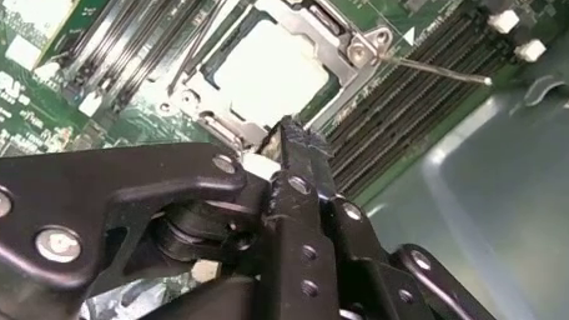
Quick one: is the cpu under 0.8 in wide? Reply YES or NO.

NO

depth of the cpu
Measure in inches. Reply in plain English.

In camera coordinates, the cpu has a depth of 9.1 in.

How far off is the cover @ x=326, y=19 from the thin locking lever @ x=442, y=70, in inches? Reply in plain English.

Going straight from the thin locking lever to the cover covers 2.4 in.

